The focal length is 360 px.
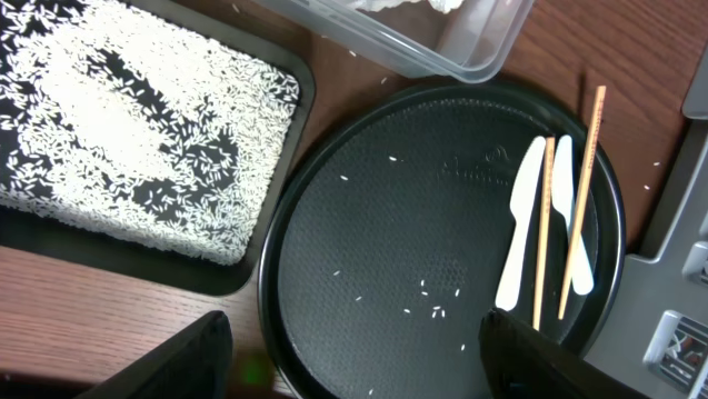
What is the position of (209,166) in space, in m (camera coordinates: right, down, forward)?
(-0.113, -0.026, 0.284)

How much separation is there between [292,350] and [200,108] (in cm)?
22.2

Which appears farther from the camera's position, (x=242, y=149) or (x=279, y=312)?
(x=279, y=312)

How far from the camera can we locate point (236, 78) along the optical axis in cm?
27.4

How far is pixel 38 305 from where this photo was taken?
11.26 inches

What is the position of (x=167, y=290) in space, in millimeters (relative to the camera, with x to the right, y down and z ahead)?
(-157, 77, 303)

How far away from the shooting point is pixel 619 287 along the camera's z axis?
1.252 feet

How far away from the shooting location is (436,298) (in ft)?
1.15

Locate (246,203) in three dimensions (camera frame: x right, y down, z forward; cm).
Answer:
(-8.8, 0.4, 29.6)

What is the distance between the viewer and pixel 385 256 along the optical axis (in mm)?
330

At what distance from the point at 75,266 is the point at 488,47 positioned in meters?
0.34

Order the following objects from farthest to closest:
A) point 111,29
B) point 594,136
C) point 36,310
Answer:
point 594,136 > point 36,310 > point 111,29

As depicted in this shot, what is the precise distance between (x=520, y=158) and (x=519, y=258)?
0.328ft

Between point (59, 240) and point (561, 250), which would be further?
point (561, 250)

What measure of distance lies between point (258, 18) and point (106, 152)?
151 mm

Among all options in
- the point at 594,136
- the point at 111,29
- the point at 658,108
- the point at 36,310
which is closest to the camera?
the point at 111,29

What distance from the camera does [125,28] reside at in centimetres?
25.3

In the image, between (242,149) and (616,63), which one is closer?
(242,149)

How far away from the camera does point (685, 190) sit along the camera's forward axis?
34.4 centimetres

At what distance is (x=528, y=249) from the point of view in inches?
14.14

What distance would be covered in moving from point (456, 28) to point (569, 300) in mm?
302

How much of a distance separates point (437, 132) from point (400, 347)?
0.686ft

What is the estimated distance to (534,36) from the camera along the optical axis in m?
0.32
